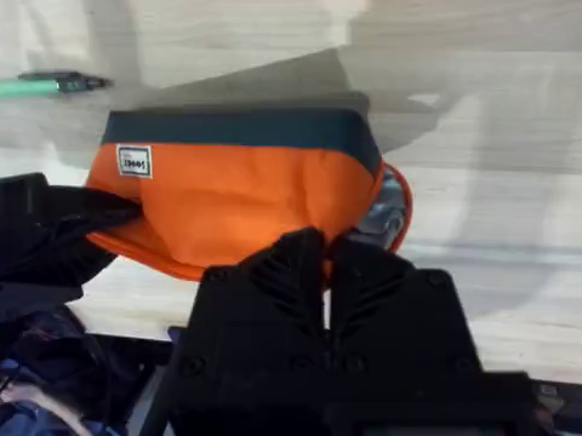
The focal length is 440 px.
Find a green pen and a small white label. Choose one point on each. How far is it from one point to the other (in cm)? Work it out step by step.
Green pen: pixel (45, 82), depth ≈ 31.7 cm
Small white label: pixel (133, 155), depth ≈ 29.5 cm
Offset in the image plane ≈ 9.2 cm
Depth offset = 31.7 - 29.5 = 2.2 cm
Total distance = √(offset in the image plane² + depth offset²) = √(9.2² + 2.2²) = 9.5 cm
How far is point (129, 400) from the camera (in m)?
1.677
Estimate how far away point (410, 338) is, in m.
0.120
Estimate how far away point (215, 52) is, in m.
0.292
